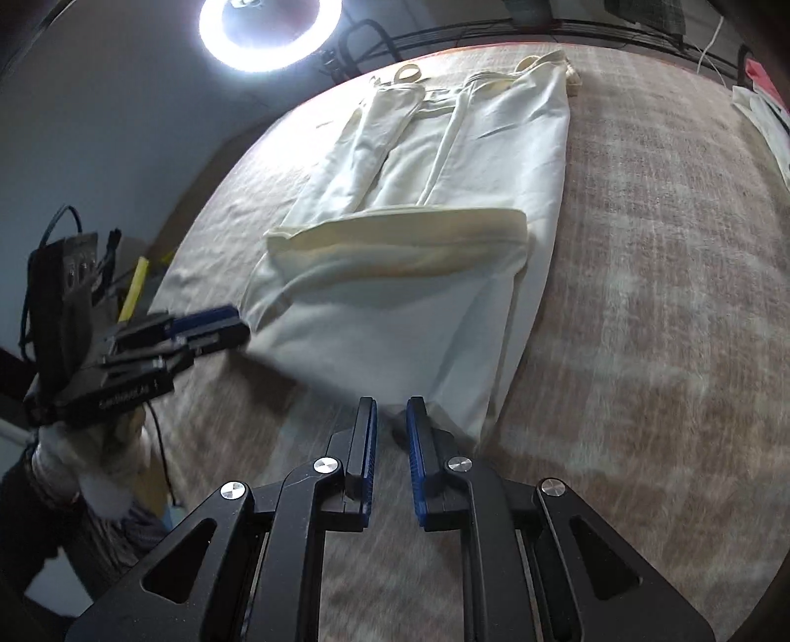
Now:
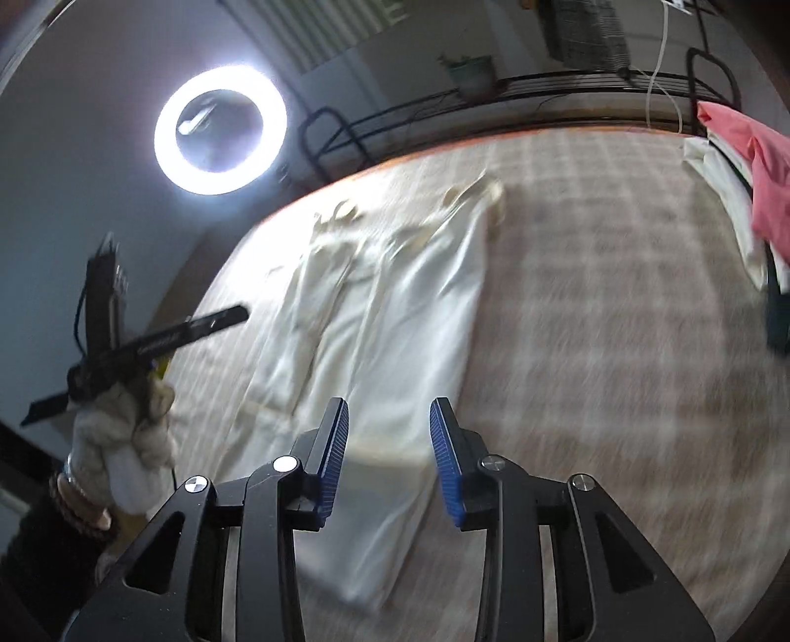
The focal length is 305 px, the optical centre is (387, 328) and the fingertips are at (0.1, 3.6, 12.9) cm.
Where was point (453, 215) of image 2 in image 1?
[534, 69]
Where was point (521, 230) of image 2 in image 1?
[595, 97]
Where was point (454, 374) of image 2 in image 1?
[555, 171]
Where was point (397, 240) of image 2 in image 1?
[476, 82]
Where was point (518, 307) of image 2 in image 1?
[604, 141]
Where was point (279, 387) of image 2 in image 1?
[332, 202]
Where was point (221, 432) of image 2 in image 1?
[243, 272]
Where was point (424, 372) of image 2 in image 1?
[520, 170]
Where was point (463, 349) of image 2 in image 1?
[561, 153]
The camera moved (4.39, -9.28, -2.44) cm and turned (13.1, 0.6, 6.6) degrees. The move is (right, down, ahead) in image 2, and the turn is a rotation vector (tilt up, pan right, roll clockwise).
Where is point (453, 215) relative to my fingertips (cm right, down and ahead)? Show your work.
In image 1: (534, 69)
Lens distortion: too large to triangulate
Depth ≈ 24.7 cm
Right of the camera ≈ 5.8 cm
Down from the camera ≈ -9.8 cm
From the fingertips = (right, down, depth) - fingertips = (5.8, -9.8, 24.7) - (0.1, 3.6, 12.9) = (5.7, -13.4, 11.8) cm
Between the fingers? no
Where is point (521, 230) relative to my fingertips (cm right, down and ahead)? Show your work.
In image 1: (595, 97)
Lens distortion: too large to triangulate
Depth ≈ 21.6 cm
Right of the camera ≈ 10.6 cm
Down from the camera ≈ -7.8 cm
From the fingertips = (right, down, depth) - fingertips = (10.6, -7.8, 21.6) - (0.1, 3.6, 12.9) = (10.5, -11.4, 8.7) cm
Between the fingers? no
